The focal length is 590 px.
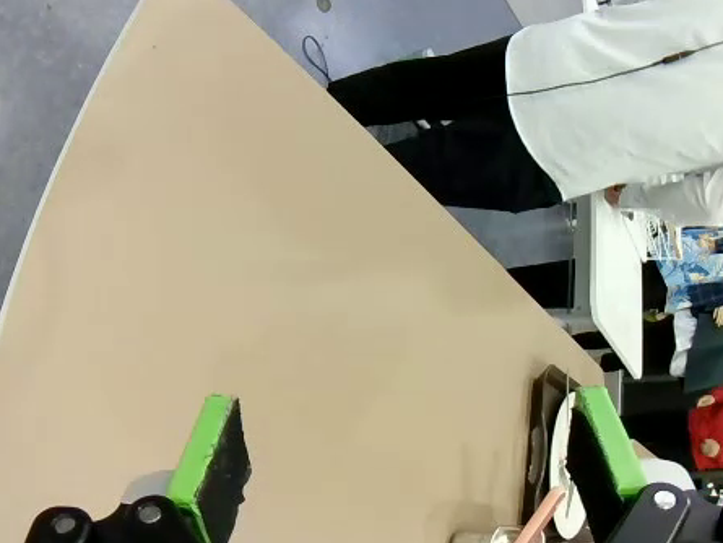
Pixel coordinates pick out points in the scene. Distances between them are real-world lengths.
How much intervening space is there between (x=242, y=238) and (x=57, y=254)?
5.84 inches

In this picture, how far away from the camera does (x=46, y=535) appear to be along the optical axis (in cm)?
8.7

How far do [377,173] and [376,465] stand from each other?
0.280 m

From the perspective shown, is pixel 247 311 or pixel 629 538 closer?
pixel 629 538

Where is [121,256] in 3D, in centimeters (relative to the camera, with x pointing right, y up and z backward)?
(-14.8, 0.8, -34.4)

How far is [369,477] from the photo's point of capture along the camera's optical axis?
51.8cm

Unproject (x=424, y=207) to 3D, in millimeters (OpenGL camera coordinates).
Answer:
(70, 70, -645)

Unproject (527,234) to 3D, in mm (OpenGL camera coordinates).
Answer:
(896, 195, -3108)

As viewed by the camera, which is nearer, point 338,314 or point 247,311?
point 247,311

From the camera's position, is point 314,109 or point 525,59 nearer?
point 314,109

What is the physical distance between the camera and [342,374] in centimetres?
50.3

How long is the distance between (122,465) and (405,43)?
2107 millimetres

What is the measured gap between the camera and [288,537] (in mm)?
426

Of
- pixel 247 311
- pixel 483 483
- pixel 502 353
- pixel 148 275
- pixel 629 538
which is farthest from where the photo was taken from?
pixel 502 353

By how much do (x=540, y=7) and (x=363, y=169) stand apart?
3474mm

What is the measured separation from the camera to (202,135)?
1.325 feet

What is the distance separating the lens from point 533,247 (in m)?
3.147

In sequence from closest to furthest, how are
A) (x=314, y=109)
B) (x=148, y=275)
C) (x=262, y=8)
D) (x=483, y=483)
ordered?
(x=148, y=275) < (x=314, y=109) < (x=483, y=483) < (x=262, y=8)

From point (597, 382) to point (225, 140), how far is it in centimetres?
100.1

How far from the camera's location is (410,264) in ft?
1.993

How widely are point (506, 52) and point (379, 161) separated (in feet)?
1.882

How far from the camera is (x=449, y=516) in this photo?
62.4cm

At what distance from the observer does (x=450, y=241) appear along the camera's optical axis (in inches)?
27.10
